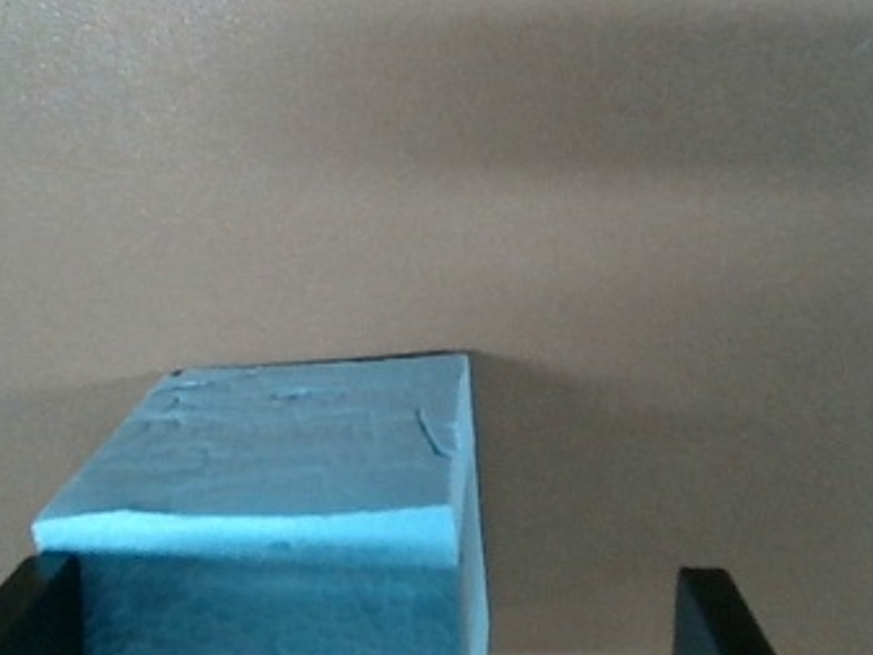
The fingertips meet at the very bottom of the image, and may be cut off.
**how far away is the blue block near (271,531) from the camera in this shot
In cm, please. No need to be exact. Write numbers in words.**
Fourteen centimetres

**Where does the blue block near (271,531) sit, left or right, with respect to the gripper?**
Left

